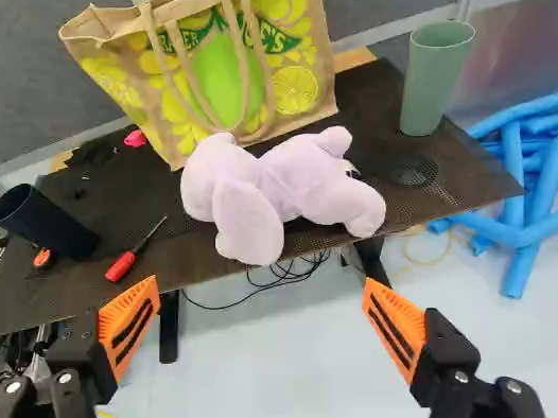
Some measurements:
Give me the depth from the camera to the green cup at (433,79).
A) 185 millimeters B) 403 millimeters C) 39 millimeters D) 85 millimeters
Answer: B) 403 millimeters
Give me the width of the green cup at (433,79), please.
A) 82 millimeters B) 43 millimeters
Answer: A) 82 millimeters
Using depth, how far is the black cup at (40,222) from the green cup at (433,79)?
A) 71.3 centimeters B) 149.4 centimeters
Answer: A) 71.3 centimeters
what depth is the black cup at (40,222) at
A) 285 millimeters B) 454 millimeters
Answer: B) 454 millimeters
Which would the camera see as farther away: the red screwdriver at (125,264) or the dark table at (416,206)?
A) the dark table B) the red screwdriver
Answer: B) the red screwdriver
